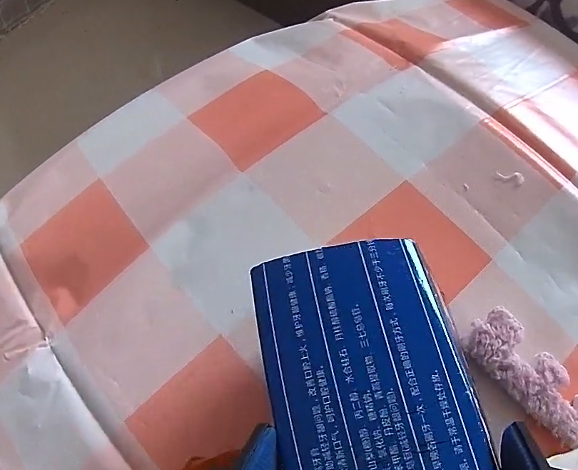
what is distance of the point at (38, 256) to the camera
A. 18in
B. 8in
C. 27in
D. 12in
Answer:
B
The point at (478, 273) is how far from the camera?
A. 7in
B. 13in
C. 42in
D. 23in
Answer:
A
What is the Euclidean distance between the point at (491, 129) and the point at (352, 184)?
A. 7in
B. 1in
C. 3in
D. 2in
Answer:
C
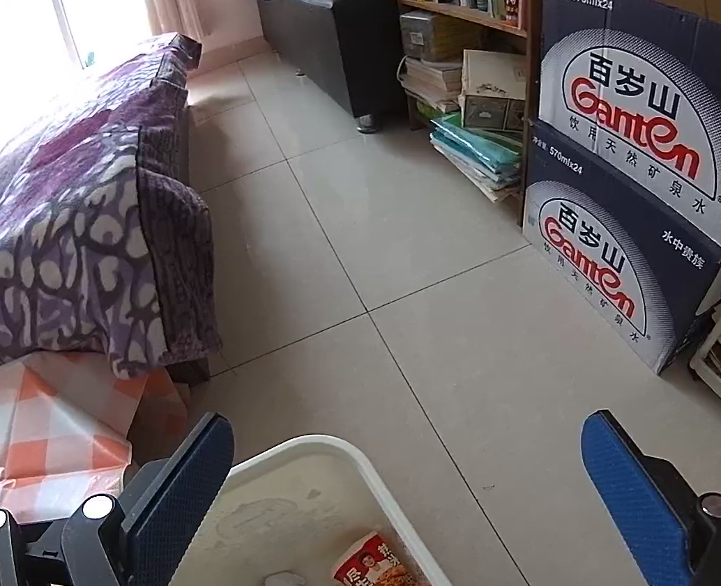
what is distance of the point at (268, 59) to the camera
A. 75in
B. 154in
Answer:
A
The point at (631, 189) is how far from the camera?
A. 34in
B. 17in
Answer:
B
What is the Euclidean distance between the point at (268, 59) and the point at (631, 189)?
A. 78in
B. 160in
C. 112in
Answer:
A
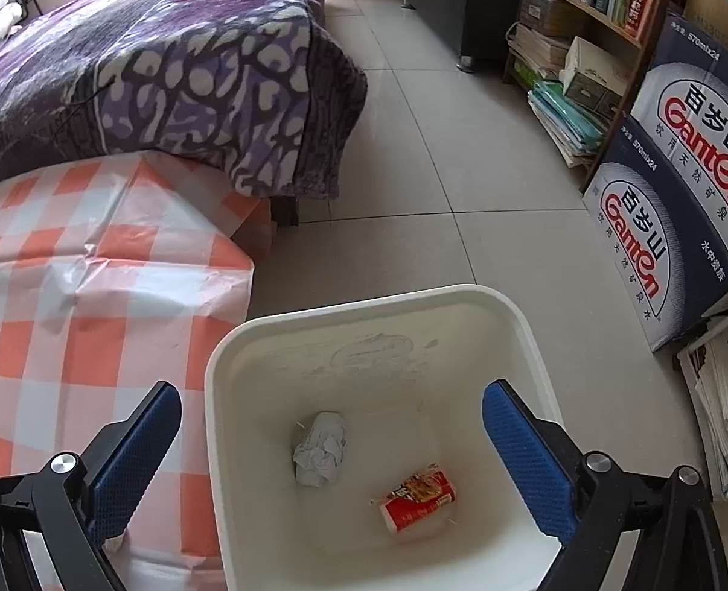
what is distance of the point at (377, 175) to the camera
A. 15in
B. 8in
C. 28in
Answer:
C
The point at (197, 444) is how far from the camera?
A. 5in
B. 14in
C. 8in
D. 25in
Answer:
C
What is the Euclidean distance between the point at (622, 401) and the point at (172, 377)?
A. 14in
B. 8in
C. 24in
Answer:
C
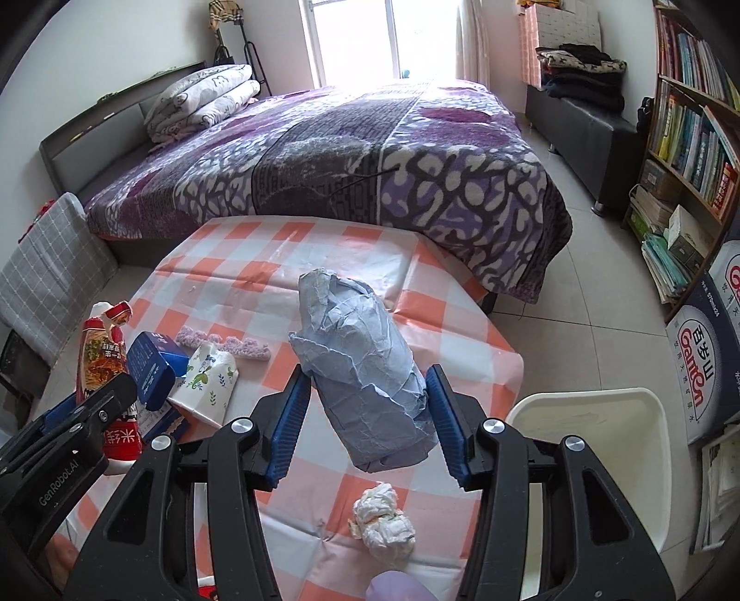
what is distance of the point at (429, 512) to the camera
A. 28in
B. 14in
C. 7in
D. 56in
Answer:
C
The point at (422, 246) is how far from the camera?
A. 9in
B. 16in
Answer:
B
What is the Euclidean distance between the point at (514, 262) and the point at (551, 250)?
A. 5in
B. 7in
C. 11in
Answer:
A
